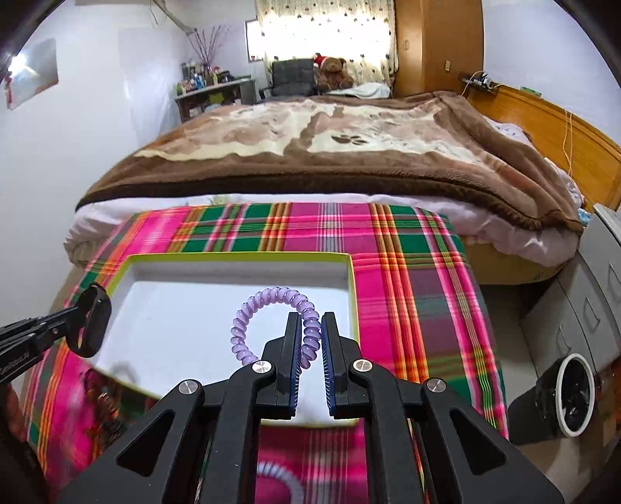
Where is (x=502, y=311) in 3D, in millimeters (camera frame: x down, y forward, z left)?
(170, 587, -646)

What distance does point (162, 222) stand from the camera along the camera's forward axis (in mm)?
346

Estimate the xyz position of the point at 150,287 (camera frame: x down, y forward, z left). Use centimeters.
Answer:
(3.3, 24.9, 19.6)

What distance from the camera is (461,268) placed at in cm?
23.8

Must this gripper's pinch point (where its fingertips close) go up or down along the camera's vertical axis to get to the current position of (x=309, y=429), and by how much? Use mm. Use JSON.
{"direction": "down", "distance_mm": 90}

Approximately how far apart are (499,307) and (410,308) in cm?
66.7

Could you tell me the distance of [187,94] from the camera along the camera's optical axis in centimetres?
171.1

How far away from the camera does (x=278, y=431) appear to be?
14.5cm

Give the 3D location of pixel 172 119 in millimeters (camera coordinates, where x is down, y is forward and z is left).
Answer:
(-1366, 1744, 1325)

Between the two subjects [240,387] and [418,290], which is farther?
[418,290]

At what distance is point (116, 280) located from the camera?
22.6 centimetres

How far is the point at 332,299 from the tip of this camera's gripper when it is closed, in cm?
10.2

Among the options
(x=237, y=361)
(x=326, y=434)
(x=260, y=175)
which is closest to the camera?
(x=326, y=434)

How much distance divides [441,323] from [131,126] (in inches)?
84.57

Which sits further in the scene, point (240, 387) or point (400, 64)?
point (400, 64)

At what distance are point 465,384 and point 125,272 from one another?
392mm

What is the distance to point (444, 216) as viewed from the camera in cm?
31.2

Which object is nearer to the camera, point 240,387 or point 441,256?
point 240,387

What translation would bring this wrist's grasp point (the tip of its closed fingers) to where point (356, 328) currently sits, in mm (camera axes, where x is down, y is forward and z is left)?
(15, 45, -35)

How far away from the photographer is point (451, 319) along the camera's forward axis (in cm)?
19.8

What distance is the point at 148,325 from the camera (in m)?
0.211

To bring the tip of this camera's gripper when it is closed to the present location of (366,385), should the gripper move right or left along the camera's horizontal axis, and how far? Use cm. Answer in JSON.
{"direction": "right", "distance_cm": 1.7}

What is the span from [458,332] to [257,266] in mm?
212

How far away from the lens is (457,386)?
0.501 ft

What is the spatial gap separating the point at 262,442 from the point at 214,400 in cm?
12.1

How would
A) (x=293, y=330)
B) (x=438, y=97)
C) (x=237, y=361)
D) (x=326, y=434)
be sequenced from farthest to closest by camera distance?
(x=438, y=97)
(x=237, y=361)
(x=326, y=434)
(x=293, y=330)

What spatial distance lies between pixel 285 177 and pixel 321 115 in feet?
2.517
